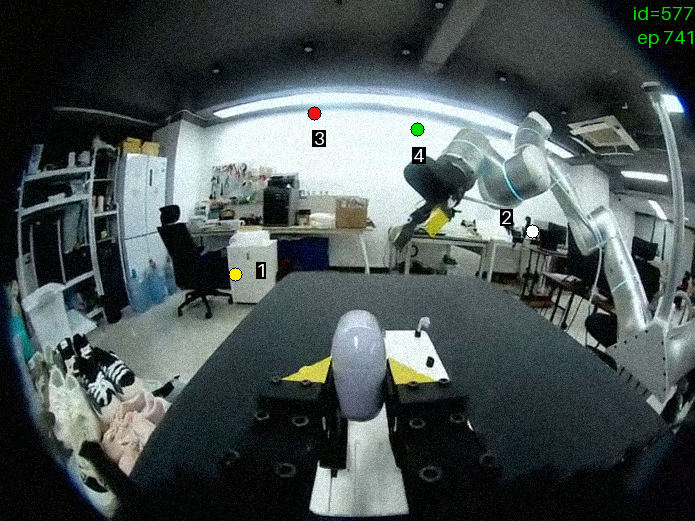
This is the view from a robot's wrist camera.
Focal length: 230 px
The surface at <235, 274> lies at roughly 6.6 ft from the camera.
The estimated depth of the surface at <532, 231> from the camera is 9.1 ft.
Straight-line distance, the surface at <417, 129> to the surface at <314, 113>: 5.0 ft.
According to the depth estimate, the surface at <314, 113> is 8.8 ft from the camera.
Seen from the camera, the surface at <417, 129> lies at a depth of 9.1 ft.
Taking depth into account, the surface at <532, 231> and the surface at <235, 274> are 13.0 ft apart.
